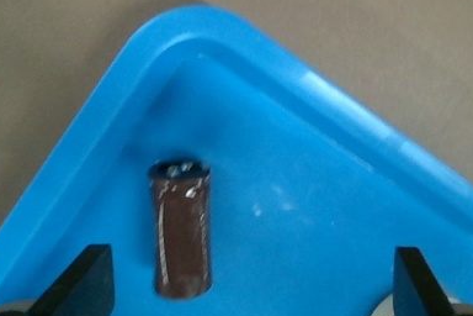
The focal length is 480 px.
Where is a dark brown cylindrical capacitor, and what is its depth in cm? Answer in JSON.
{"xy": [179, 182], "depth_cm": 21.5}
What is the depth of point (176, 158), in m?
0.240
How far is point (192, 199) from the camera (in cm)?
21.7
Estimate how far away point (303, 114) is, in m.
0.240
